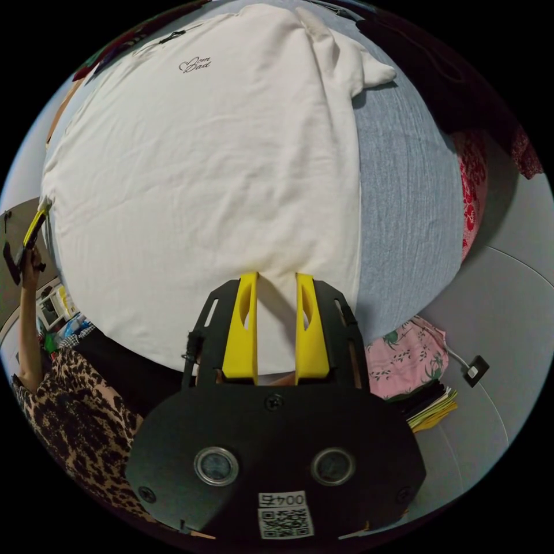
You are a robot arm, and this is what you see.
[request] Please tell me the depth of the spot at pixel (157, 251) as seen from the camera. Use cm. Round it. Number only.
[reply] 15
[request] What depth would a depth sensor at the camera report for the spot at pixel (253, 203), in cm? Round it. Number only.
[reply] 14
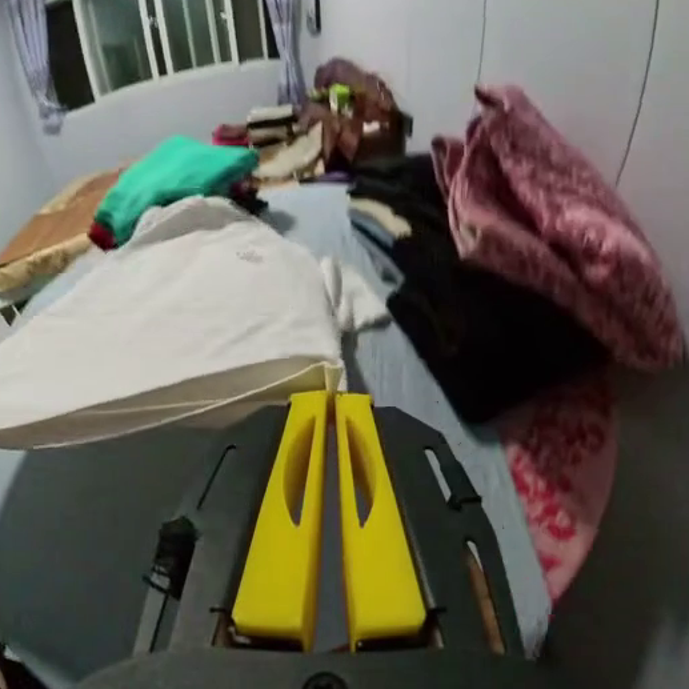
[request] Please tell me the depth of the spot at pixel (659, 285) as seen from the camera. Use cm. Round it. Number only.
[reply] 36
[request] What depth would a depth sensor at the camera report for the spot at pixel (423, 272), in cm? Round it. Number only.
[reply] 56
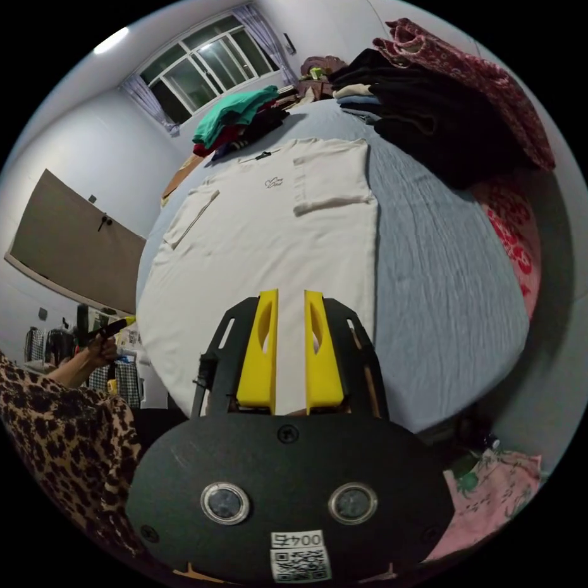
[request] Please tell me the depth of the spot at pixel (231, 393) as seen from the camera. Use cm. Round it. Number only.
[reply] 6
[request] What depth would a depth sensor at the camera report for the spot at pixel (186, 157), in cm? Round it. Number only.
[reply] 219
